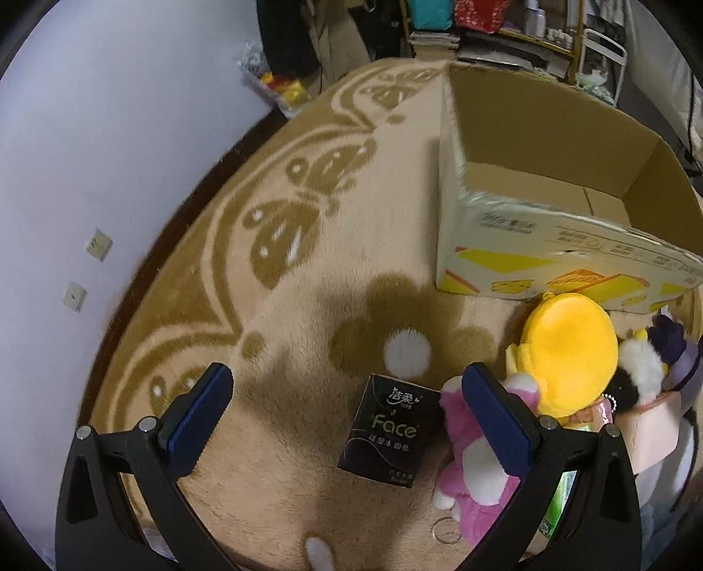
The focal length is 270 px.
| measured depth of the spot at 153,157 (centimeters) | 70 |
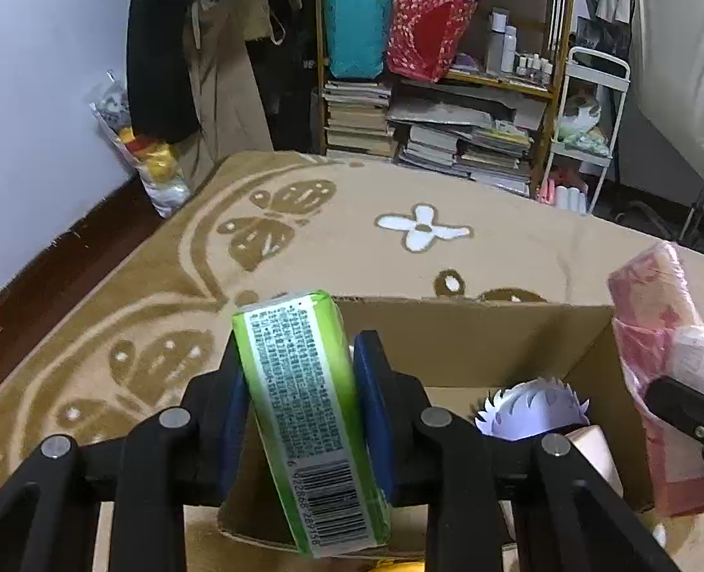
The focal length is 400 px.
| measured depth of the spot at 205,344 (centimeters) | 34 |
